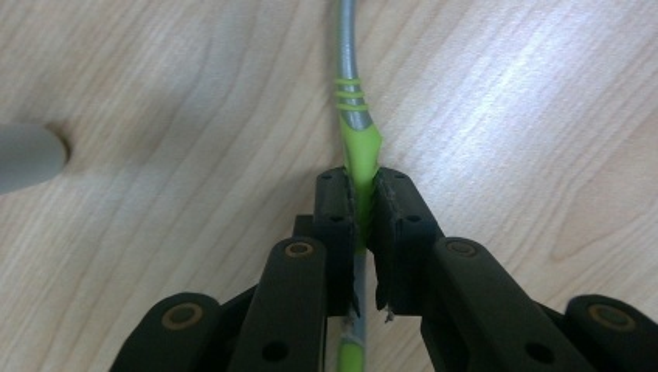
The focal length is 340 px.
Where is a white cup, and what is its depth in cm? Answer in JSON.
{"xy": [33, 149], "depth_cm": 9.1}
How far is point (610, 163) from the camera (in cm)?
10.5
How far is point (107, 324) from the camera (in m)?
0.119
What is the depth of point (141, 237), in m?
0.112
